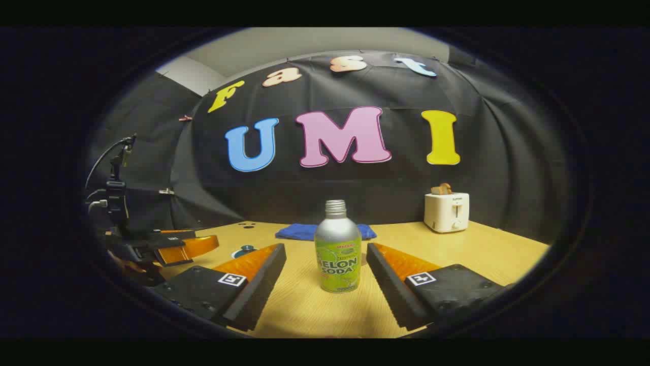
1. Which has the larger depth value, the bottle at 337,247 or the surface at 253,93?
The farther one is the surface at 253,93.
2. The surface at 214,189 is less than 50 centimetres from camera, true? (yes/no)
no
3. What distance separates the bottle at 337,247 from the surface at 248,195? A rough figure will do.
Just about 67 centimetres.
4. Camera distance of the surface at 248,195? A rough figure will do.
Approximately 73 centimetres.
